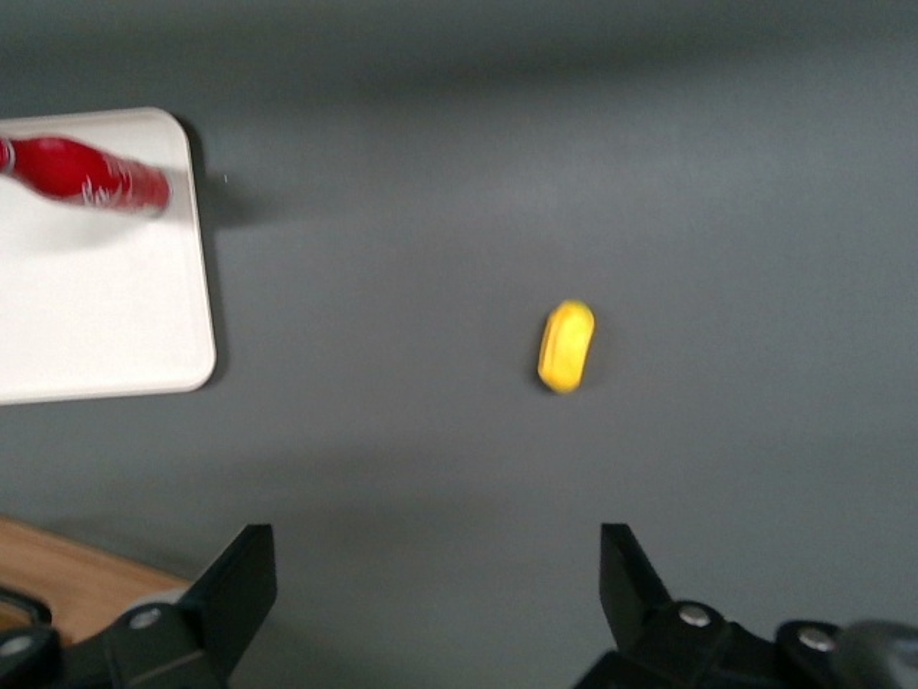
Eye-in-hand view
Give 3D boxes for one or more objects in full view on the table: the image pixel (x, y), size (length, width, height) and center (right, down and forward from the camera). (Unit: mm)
- yellow object: [570, 327], [83, 41, 44], [98, 0, 522] mm

